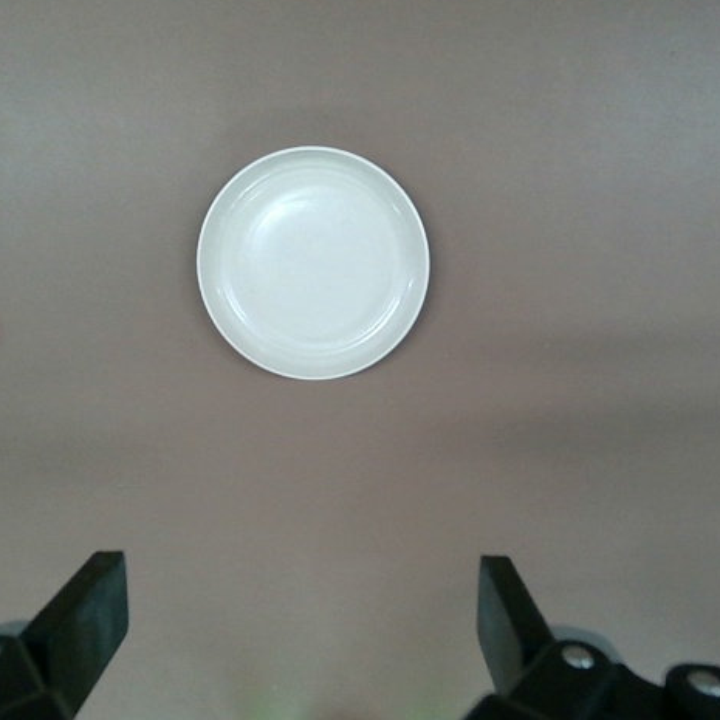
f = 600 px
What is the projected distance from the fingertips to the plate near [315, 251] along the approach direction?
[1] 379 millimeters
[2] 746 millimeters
[1] 379 millimeters
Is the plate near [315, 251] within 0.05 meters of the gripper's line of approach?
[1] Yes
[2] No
[2] No
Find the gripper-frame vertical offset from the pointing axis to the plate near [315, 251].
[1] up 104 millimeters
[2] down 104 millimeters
[1] up 104 millimeters
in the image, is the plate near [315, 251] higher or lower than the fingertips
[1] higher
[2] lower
[1] higher
